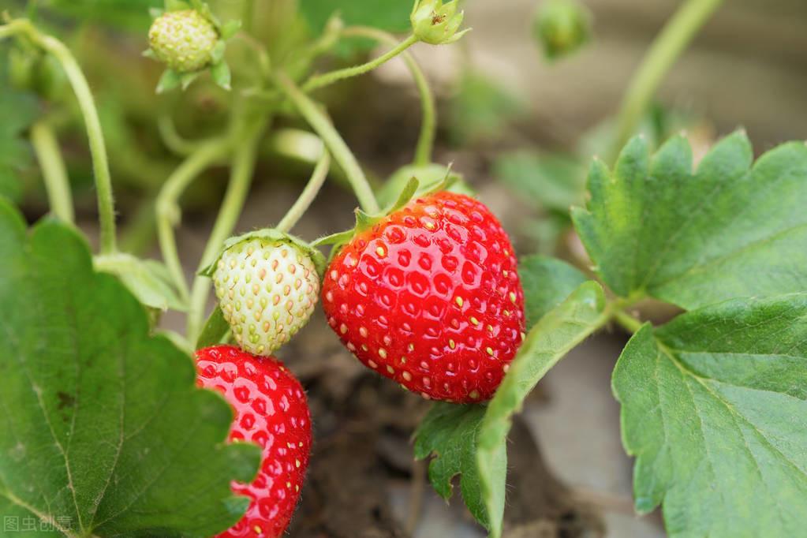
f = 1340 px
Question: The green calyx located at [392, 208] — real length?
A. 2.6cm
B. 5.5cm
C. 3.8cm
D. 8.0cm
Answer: A

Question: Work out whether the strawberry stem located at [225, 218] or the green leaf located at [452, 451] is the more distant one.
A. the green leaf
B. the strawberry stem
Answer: B

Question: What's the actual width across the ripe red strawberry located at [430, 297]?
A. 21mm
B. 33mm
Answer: B

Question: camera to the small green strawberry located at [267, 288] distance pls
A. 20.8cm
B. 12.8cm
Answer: A

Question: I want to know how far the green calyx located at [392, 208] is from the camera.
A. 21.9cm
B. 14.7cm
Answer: A

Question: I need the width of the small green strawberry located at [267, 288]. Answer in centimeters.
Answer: 1.8cm

